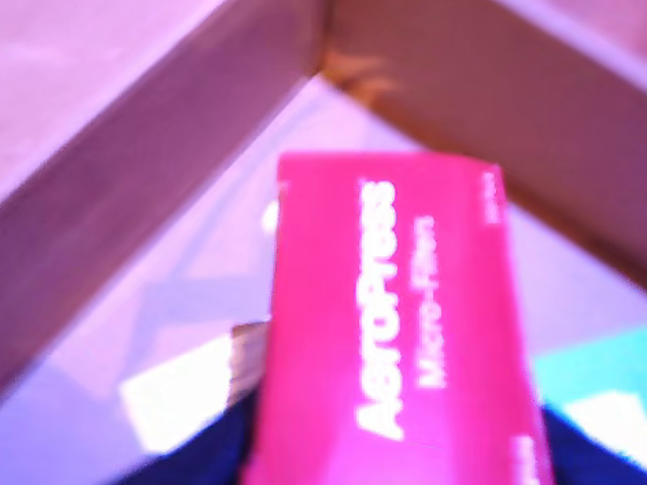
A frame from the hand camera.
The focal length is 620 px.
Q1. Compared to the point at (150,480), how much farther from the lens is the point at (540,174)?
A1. 10.5cm

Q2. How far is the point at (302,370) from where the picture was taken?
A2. 7.9cm

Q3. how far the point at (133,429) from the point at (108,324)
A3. 3.0cm

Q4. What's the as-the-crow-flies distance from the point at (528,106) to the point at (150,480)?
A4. 13.9cm

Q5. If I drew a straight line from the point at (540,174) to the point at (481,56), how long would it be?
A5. 4.4cm

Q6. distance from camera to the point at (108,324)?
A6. 17.6cm

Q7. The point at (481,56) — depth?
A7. 16.9cm

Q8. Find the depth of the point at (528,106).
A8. 17.2cm

